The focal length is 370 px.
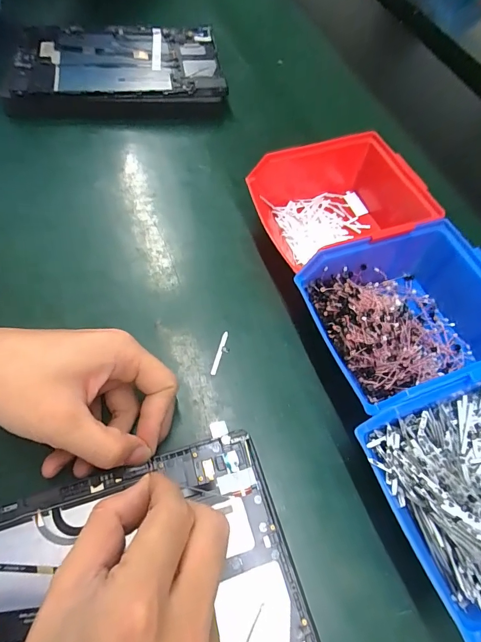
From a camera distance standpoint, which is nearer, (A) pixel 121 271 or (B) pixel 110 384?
(B) pixel 110 384

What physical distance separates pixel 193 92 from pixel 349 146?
0.682 ft

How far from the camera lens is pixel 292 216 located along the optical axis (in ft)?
1.232

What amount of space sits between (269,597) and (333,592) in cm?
5.1

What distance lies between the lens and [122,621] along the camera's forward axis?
5.10 inches

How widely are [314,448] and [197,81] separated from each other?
42.3cm

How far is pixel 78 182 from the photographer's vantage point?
384 mm

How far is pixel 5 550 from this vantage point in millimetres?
205

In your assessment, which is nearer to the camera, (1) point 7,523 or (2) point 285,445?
(1) point 7,523

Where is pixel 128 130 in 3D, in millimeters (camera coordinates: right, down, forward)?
(-129, -220, 429)

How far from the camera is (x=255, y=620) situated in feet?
0.651

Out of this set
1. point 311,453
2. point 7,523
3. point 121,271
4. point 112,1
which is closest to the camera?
point 7,523

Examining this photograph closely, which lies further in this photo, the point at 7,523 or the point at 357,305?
the point at 357,305

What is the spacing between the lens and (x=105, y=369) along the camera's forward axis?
215mm

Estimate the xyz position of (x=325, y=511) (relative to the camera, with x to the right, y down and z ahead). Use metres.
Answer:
(0.057, 0.128, 0.251)

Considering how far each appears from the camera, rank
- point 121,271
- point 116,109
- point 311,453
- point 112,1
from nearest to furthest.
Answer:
point 311,453 → point 121,271 → point 116,109 → point 112,1

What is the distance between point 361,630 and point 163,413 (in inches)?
6.82

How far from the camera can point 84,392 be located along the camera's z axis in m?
0.210

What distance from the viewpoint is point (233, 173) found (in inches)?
15.75

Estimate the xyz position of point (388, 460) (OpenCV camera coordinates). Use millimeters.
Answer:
(95, 90, 238)

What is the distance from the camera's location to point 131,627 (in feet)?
0.422

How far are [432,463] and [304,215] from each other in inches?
9.64

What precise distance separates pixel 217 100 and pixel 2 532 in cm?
45.8
